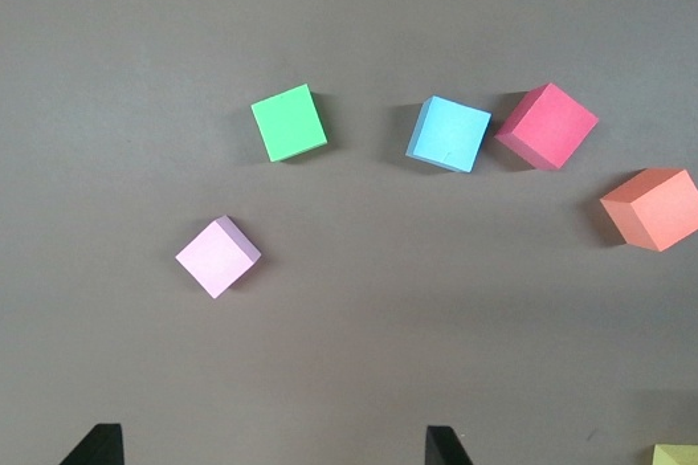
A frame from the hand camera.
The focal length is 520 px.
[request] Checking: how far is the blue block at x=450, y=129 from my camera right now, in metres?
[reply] 0.508
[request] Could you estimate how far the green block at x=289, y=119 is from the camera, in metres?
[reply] 0.513
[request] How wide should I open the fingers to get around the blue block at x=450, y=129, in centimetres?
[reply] 6.5
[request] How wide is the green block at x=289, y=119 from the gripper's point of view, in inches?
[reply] 2.3
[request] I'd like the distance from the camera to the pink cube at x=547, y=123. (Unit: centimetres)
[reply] 50.2
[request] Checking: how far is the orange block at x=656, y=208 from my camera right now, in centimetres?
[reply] 50.9
